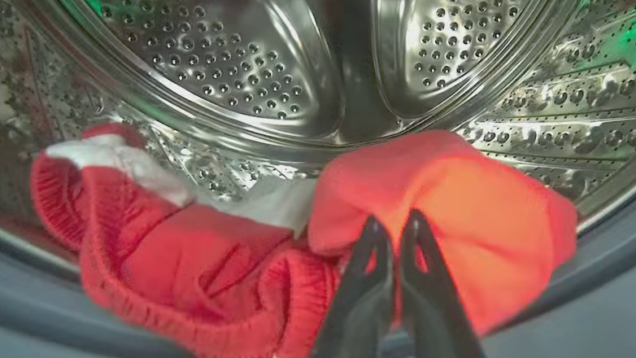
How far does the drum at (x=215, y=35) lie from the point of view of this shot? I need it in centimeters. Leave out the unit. 36.9
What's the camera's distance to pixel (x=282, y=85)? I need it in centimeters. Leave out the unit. 38.4
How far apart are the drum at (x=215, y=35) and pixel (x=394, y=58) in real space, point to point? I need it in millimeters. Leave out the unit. 161
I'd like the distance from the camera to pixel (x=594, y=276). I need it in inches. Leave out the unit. 5.3
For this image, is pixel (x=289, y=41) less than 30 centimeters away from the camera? No.
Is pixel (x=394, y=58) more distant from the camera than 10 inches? Yes.
